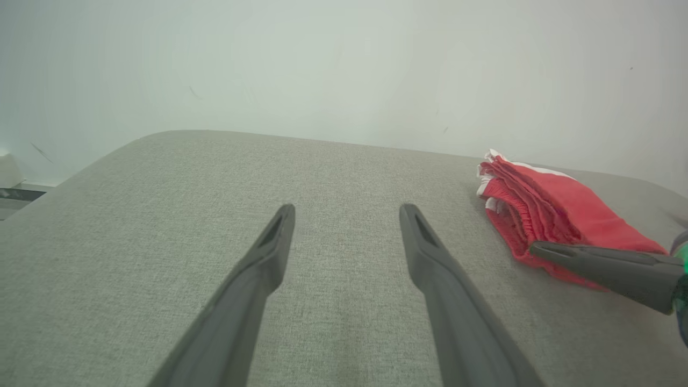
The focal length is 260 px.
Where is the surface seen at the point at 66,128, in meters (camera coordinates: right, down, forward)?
(-0.691, -0.190, 0.609)

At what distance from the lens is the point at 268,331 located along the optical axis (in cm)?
17.9

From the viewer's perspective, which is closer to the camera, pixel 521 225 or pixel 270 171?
pixel 521 225

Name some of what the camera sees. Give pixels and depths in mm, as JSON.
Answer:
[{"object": "garment", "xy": [568, 208], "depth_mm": 247}]

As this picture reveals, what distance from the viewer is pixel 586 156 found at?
66.1 cm

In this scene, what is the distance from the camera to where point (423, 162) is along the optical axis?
0.417 metres

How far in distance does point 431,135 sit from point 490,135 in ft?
0.475

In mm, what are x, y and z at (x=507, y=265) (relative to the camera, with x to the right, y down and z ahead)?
(153, 57, 243)

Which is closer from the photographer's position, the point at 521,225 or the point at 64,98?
the point at 521,225

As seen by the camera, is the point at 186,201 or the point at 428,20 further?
the point at 428,20

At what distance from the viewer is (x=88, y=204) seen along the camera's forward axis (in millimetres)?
266

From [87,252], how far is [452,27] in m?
0.667

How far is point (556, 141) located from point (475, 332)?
0.786m

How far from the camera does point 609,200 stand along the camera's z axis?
0.386 m

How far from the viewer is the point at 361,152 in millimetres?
420

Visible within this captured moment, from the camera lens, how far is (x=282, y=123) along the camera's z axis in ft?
2.040

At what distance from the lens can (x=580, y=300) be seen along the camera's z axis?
222 millimetres

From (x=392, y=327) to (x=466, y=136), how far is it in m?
0.581
